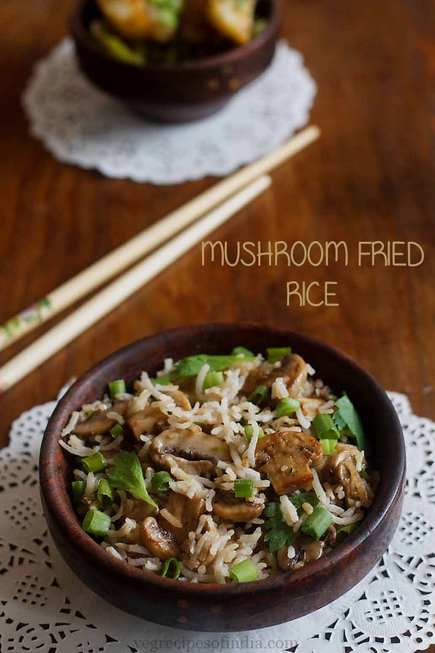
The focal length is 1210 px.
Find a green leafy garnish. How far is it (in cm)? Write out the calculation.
Position in the image: (204, 359)
Edge pixels: (170, 372), (254, 356)
Apparent size = sqrt((254 - 170)**2 + (372 - 356)**2) = 86 px
Real size ~ 3.7 cm
Depth = focal length * real size / apparent size = 1210 * 3.7 / 86 = 52.1 cm
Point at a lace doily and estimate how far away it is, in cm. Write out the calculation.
Position in the image: (162, 144)
Edge pixels: (31, 124), (306, 120)
Apparent size = sqrt((306 - 31)**2 + (124 - 120)**2) = 275 px
Real size ~ 17.8 cm
Depth = focal length * real size / apparent size = 1210 * 17.8 / 275 = 78.3 cm
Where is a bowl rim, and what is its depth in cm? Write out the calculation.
Position in the image: (187, 587)
Edge pixels: (42, 491), (403, 475)
Apparent size = sqrt((403 - 42)**2 + (491 - 475)**2) = 361 px
Real size ~ 13.5 cm
Depth = focal length * real size / apparent size = 1210 * 13.5 / 361 = 45.2 cm
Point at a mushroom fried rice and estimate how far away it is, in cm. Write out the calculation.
Position in the image: (221, 467)
Edge pixels: (73, 473), (365, 462)
Apparent size = sqrt((365 - 73)**2 + (473 - 462)**2) = 292 px
Real size ~ 11.5 cm
Depth = focal length * real size / apparent size = 1210 * 11.5 / 292 = 47.7 cm
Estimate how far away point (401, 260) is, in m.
0.673
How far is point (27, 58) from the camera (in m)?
0.868
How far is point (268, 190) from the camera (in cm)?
72.6
